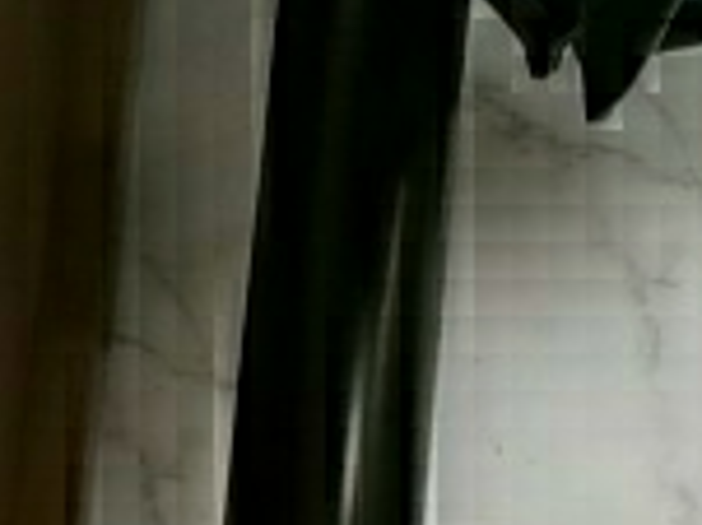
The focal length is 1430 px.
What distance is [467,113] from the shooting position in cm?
24.0

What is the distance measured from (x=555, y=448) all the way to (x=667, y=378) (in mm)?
21

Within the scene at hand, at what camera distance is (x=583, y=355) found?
0.755ft

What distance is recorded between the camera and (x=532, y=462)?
0.743ft

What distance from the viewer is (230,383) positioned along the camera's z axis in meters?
0.229

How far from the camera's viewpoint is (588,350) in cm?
23.0

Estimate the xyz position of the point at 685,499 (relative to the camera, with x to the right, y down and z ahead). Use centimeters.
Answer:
(5.2, 3.7, 22.4)

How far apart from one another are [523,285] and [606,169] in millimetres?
24

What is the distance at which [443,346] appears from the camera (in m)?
0.231

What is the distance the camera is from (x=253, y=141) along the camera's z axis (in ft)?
0.783

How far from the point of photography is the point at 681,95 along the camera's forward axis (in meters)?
0.240

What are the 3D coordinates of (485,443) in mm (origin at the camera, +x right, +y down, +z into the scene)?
(21, 29, 227)

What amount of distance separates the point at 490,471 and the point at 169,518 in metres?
0.051

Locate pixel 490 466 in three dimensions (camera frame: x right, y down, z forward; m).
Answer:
(0.022, 0.032, 0.226)

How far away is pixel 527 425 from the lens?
0.228 meters
